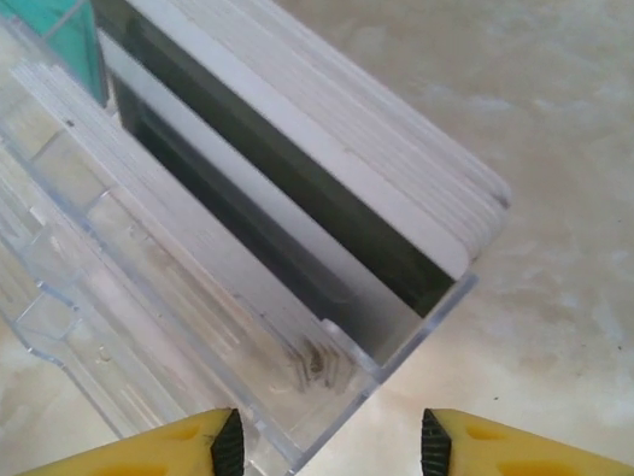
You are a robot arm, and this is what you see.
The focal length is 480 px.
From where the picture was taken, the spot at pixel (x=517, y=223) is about 175 mm away.
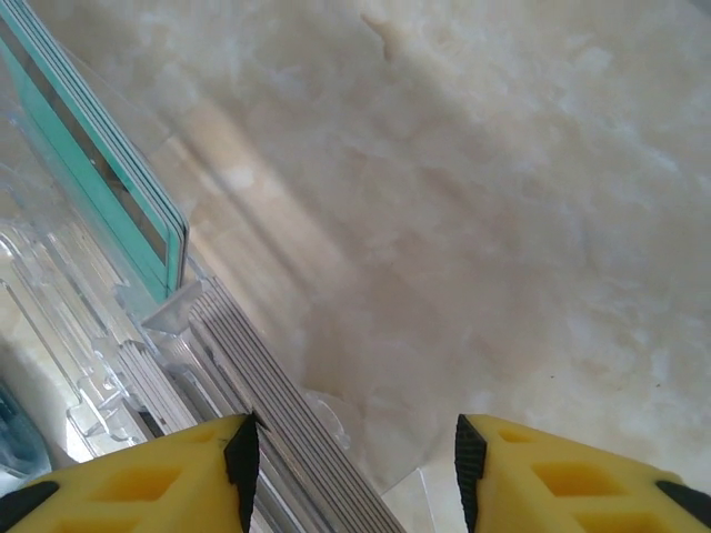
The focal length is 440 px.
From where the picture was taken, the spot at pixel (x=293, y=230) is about 209 mm away.
